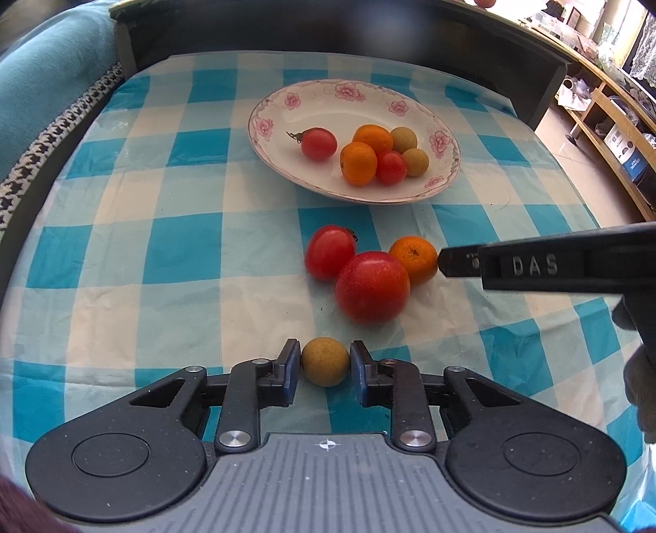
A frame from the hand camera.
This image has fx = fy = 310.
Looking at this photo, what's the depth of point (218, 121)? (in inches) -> 10.5
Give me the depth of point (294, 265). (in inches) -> 7.9
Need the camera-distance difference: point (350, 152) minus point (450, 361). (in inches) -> 1.3
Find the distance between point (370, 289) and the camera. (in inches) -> 6.3
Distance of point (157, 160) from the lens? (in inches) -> 9.0
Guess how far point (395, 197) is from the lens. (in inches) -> 8.9
